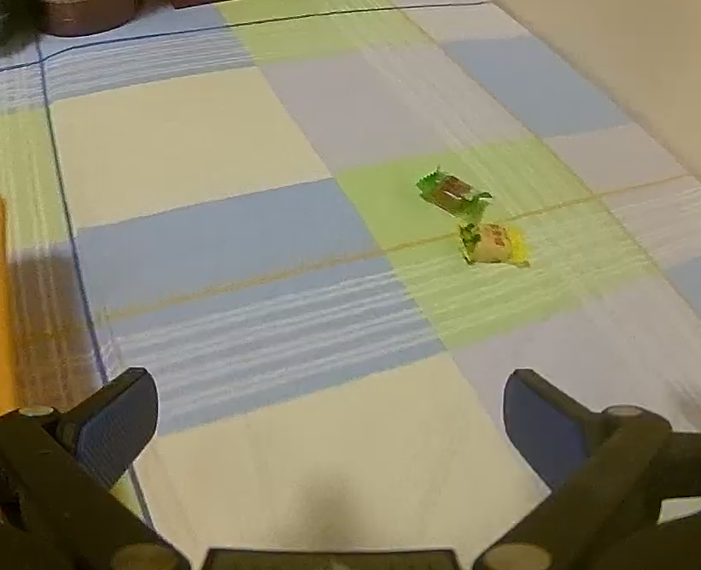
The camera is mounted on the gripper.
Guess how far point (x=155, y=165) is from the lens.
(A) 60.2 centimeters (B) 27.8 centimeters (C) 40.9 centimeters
C

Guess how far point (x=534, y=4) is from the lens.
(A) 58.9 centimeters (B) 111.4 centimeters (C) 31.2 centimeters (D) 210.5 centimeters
A

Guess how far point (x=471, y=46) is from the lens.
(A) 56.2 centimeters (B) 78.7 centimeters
A

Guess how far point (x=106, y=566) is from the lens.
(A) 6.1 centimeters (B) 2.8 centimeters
A

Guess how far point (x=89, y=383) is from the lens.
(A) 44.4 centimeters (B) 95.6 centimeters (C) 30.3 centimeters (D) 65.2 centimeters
C

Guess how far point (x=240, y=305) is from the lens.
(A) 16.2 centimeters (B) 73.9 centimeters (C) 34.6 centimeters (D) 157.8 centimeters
C

